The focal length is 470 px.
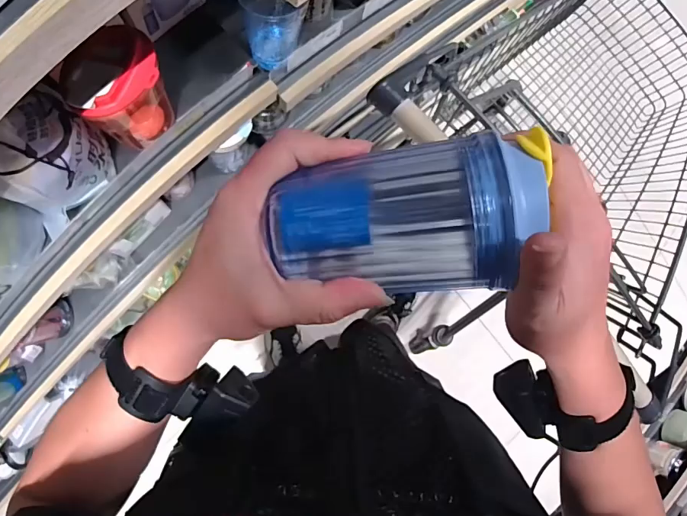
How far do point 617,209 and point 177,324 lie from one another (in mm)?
979

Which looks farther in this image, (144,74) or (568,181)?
(144,74)

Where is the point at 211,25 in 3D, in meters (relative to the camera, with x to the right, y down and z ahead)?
(-0.150, -0.272, 0.486)

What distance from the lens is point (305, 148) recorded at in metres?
0.240

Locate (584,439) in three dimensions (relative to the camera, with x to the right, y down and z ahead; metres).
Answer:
(0.170, 0.124, 0.282)

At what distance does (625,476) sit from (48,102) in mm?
536

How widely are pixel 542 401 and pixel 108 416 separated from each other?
0.308m

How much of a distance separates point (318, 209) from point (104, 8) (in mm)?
151

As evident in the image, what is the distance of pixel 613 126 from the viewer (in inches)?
40.63

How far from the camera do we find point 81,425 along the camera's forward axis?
271 millimetres

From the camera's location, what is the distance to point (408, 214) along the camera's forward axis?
0.839ft

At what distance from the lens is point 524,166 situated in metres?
0.214

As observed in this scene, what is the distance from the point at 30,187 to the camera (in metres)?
0.330

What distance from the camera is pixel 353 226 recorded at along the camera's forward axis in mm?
235

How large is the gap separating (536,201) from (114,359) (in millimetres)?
266

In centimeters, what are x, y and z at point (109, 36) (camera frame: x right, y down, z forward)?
(-18.8, -18.4, 31.9)

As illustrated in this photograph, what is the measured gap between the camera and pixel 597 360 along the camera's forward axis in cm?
26.1

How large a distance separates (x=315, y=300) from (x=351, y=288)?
0.061 ft

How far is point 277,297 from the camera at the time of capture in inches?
9.25

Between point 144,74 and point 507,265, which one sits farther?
point 144,74
